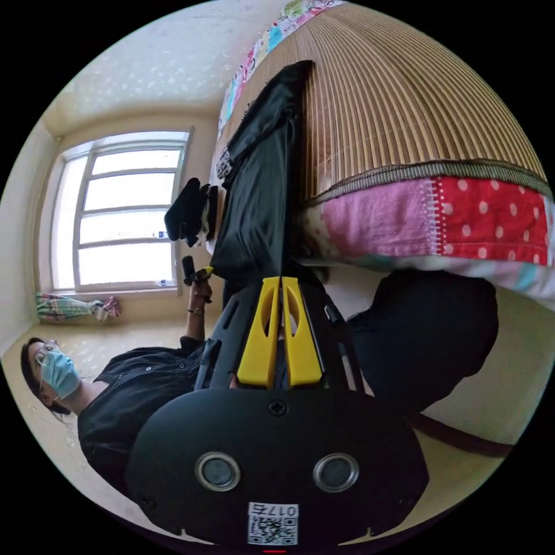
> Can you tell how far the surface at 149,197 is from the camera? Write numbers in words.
one hundred twenty-four centimetres
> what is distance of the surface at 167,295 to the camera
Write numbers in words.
one hundred forty-two centimetres
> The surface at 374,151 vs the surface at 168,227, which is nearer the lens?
the surface at 374,151
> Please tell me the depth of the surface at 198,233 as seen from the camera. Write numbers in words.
seventy-nine centimetres
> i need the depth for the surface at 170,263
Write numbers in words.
one hundred forty-seven centimetres
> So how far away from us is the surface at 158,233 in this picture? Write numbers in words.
one hundred thirty-three centimetres
